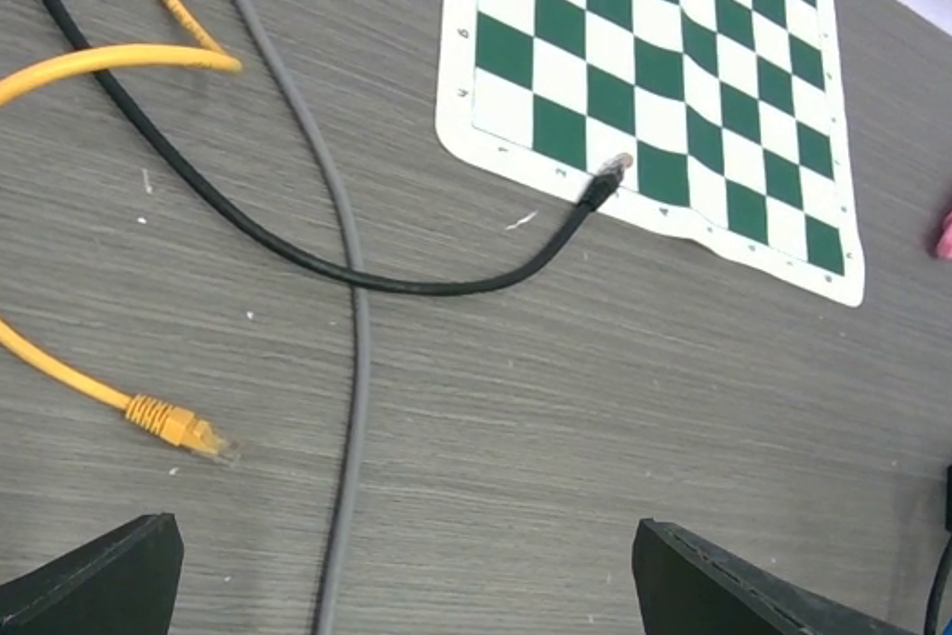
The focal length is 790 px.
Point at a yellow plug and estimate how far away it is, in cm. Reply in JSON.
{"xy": [164, 419], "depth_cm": 28.6}
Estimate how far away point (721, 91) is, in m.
0.51
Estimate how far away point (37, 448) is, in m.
0.28
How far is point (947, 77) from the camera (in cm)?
66.7
